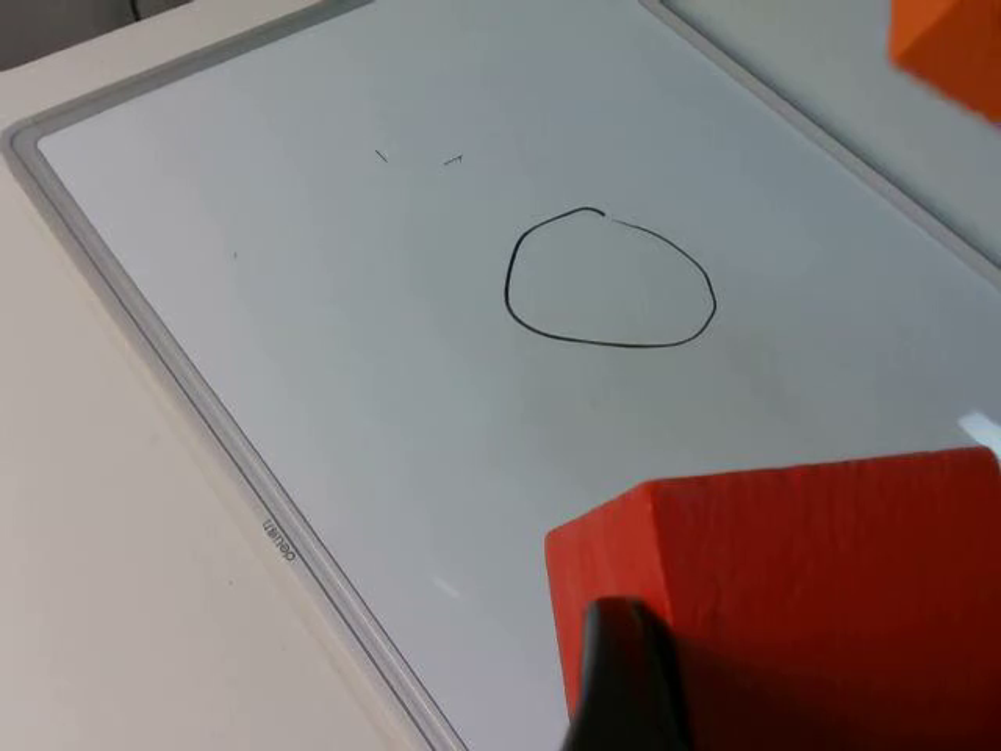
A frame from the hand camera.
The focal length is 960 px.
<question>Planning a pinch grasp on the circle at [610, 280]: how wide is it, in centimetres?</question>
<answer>10.6 cm</answer>
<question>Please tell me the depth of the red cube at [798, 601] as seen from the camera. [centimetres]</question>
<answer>11.4 cm</answer>
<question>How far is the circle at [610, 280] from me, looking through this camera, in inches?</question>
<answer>19.4 in</answer>
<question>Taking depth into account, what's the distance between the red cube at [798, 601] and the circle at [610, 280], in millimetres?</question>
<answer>389 mm</answer>
